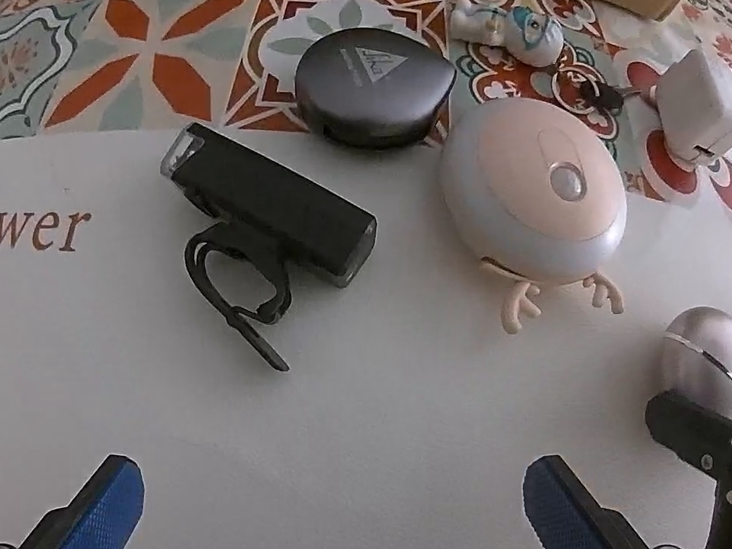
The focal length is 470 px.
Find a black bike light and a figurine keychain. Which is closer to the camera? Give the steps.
Black bike light: at (271, 213), depth ≈ 13.4 cm
Figurine keychain: at (522, 30), depth ≈ 15.9 cm
Comparison: 13.4 < 15.9
Answer: black bike light
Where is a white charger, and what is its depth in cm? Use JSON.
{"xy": [705, 103], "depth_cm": 13.8}
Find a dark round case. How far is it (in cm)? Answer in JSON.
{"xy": [374, 88], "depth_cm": 14.3}
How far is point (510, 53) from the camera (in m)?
0.181
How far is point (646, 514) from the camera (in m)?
0.142
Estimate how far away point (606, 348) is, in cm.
15.4
